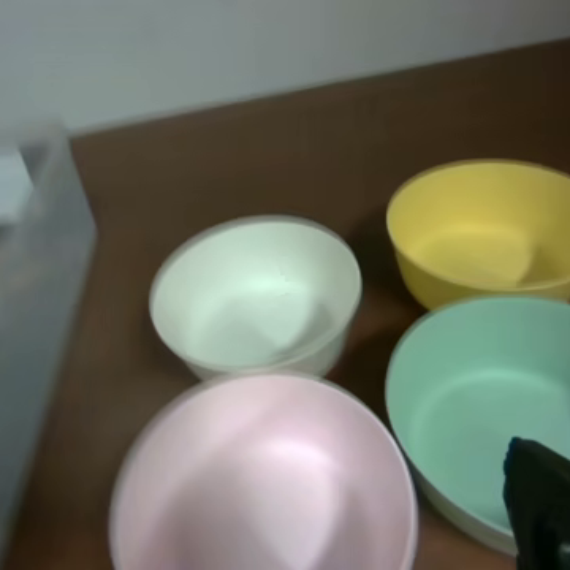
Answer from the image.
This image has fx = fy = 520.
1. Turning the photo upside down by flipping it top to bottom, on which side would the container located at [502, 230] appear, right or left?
right
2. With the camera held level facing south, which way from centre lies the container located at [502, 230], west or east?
west
